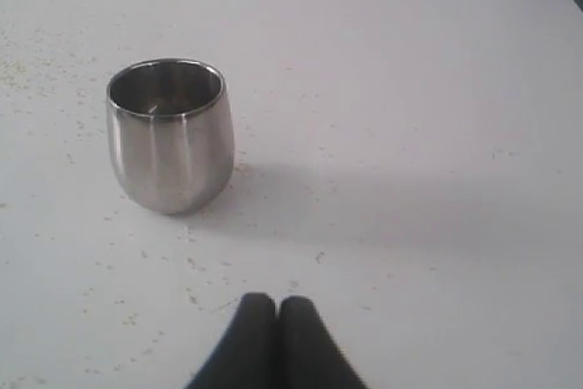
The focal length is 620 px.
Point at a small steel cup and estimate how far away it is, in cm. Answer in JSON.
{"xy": [170, 128], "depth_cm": 34.9}
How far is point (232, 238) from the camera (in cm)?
37.8
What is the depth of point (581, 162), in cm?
43.6
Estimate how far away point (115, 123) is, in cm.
35.7
